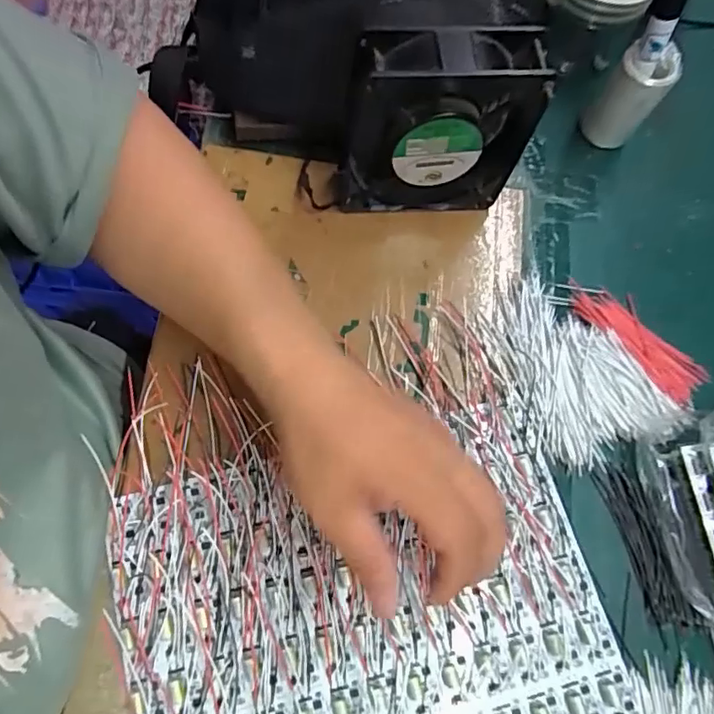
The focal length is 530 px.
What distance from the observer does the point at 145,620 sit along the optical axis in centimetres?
29.9

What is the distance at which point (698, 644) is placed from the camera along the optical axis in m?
0.333

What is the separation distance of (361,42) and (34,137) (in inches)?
7.71

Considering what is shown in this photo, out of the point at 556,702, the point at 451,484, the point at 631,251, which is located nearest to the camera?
the point at 451,484

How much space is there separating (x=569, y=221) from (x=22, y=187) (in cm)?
38.5

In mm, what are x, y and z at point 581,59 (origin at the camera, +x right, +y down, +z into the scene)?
(194, -259, 508)

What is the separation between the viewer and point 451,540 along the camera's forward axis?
0.784ft

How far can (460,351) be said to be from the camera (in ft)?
1.288

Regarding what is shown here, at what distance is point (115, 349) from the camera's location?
0.480 meters

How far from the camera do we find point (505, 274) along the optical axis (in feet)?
1.366

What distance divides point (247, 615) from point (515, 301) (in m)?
0.284

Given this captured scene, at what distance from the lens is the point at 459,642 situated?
1.037 feet

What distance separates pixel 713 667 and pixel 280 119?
47.7cm

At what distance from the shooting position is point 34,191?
0.265 m

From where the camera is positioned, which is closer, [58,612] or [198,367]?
[58,612]

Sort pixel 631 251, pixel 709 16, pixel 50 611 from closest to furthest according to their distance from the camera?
pixel 50 611 < pixel 631 251 < pixel 709 16

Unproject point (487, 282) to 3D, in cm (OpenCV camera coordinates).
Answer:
(9.6, -5.4, 41.3)

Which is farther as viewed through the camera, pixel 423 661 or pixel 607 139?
pixel 607 139

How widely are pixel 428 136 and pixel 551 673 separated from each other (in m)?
0.343

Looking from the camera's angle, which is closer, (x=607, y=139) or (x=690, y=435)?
(x=690, y=435)

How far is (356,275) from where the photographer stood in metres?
0.401

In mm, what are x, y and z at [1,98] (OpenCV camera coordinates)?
(-158, -113, 230)

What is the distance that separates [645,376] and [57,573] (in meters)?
0.400
